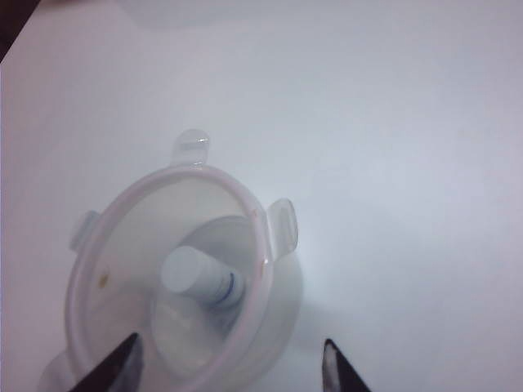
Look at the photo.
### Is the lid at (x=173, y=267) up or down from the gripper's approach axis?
down

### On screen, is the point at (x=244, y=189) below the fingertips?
no

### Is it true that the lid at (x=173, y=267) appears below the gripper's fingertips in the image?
no

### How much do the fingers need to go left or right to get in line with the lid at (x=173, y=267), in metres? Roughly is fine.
0.06 metres left

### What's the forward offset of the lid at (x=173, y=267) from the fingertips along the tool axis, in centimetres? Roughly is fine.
13 centimetres

